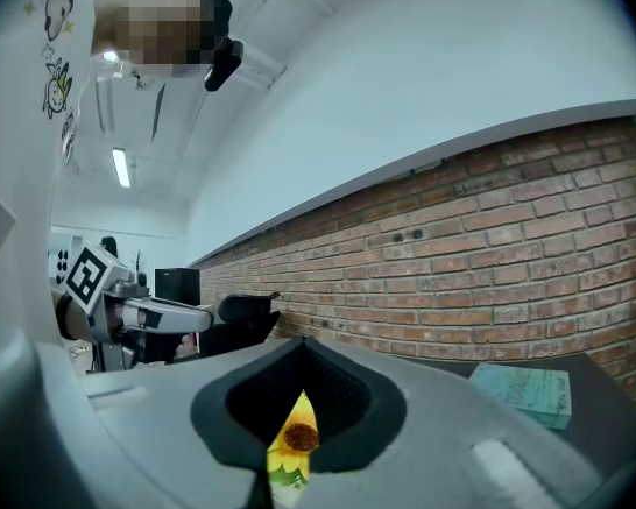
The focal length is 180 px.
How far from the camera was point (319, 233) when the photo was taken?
2.887 ft

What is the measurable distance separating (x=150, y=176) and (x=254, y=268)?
3206 mm

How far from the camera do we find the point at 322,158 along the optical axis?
0.709 m

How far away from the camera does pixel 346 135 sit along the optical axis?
2.051ft

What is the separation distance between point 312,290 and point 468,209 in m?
0.739

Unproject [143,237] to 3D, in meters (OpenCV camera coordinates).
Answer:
(-3.540, -0.355, 2.655)

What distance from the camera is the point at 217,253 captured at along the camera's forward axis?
6.651 feet

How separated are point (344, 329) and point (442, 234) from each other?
54.3 centimetres

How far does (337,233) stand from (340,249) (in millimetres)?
78

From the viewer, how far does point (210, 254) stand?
6.277 feet

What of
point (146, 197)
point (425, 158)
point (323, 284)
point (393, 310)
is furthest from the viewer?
point (146, 197)

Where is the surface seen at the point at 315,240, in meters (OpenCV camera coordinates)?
(-0.014, -0.072, 0.898)

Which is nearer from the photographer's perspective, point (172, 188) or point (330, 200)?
point (330, 200)

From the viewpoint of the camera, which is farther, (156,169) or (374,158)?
(156,169)

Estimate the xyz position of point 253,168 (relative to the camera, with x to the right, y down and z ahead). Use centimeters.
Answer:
(-46.6, -63.1, 116.0)

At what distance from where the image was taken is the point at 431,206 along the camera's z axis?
540 millimetres

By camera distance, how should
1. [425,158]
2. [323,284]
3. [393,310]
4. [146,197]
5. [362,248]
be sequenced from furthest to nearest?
[146,197]
[323,284]
[362,248]
[393,310]
[425,158]

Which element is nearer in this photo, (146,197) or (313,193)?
(313,193)

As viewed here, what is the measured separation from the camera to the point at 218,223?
5.351 ft

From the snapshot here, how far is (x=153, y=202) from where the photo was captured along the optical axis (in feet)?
9.080

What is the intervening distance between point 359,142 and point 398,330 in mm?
703

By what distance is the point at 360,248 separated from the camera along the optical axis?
72.4 centimetres

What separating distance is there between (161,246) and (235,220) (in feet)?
10.020
